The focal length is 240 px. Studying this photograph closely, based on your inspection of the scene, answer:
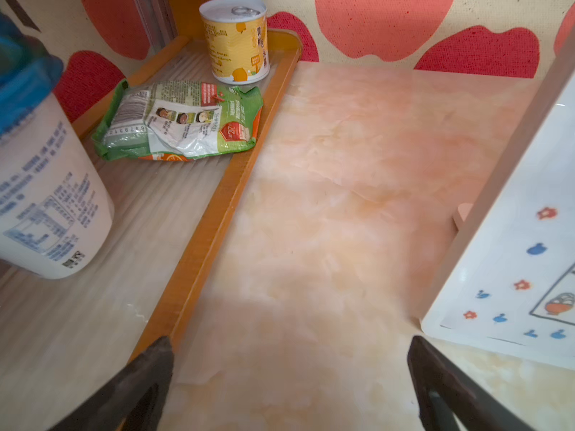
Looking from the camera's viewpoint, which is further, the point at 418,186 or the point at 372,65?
the point at 372,65

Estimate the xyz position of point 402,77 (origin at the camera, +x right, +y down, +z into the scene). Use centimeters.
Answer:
(16.8, -18.8, 34.4)

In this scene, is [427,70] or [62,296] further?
[427,70]

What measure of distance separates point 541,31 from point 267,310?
19.57 inches

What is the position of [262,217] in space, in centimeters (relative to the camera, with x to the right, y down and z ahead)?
(-2.1, 0.1, 20.5)

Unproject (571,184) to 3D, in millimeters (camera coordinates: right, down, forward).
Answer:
(104, -11, 86)

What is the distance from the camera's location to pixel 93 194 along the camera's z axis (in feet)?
0.535

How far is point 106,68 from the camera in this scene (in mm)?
320

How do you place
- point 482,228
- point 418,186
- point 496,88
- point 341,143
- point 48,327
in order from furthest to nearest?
point 496,88 → point 341,143 → point 418,186 → point 48,327 → point 482,228

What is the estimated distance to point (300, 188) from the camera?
0.223 metres

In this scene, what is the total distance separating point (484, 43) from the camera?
342mm

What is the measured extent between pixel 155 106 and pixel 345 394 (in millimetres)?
265

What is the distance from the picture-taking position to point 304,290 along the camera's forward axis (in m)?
0.169

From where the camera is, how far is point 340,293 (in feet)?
0.550

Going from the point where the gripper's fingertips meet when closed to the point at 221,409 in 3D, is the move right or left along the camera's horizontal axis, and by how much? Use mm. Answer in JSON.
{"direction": "left", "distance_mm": 37}

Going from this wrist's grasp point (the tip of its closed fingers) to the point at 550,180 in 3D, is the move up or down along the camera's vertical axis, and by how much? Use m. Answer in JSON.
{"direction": "up", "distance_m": 0.061}

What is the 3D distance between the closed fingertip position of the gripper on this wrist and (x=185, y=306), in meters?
0.081

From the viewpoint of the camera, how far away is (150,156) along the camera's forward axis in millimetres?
217

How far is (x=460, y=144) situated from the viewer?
0.259m

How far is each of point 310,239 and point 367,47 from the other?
33.3 cm

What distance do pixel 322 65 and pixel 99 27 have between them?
0.299 meters

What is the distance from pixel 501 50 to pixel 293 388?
492 mm

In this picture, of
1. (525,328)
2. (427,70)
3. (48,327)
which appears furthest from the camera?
(427,70)

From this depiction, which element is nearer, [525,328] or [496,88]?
[525,328]

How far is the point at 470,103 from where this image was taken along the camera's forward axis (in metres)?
0.306

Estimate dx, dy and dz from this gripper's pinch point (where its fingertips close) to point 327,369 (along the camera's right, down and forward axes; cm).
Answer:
(2.2, 3.7, 4.8)
